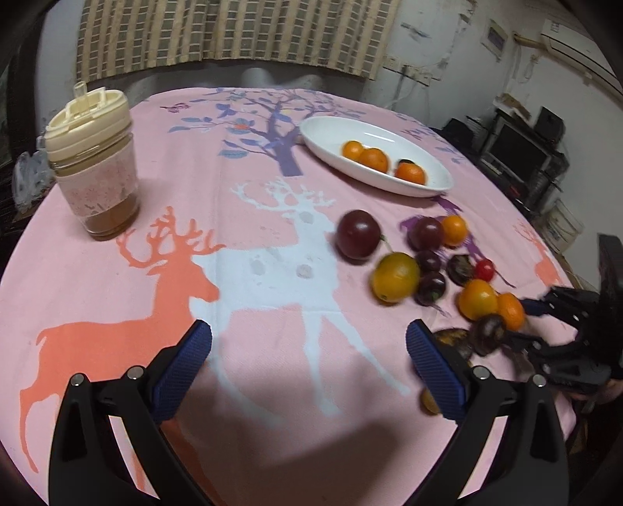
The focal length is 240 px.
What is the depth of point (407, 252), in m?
0.227
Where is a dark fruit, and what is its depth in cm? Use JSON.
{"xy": [358, 234], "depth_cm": 18.4}
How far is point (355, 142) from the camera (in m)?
0.299
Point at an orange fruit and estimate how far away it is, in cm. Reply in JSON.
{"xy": [477, 299], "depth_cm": 16.9}
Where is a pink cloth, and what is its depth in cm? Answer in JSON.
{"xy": [301, 408], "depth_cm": 11.6}
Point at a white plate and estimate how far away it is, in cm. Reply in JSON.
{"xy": [325, 134], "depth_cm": 37.1}
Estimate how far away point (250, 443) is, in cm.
9.6
